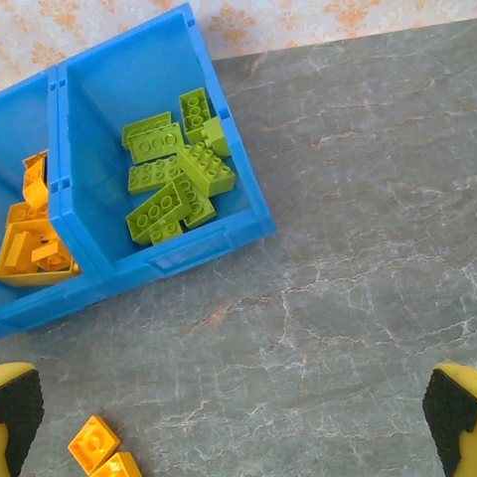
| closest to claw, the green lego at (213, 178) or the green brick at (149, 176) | The green lego. |
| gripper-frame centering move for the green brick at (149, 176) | 0.09 metres to the left, 0.06 metres down. |
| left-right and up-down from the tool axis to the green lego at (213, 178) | 0.02 metres to the left, 0.04 metres down. |
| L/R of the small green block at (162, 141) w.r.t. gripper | Left. |
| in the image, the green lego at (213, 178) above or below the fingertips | Above. |
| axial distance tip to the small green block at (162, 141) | 0.38 metres. |
